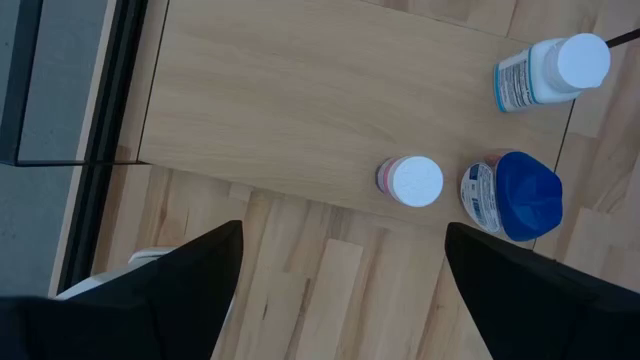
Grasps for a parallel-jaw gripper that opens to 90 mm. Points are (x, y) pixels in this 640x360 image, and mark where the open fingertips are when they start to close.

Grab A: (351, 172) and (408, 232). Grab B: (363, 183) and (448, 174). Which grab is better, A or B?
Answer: B

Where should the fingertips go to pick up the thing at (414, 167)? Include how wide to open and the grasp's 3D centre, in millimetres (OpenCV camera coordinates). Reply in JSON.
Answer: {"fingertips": [[397, 214], [414, 143]], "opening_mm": 60, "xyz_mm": [69, -3, 268]}

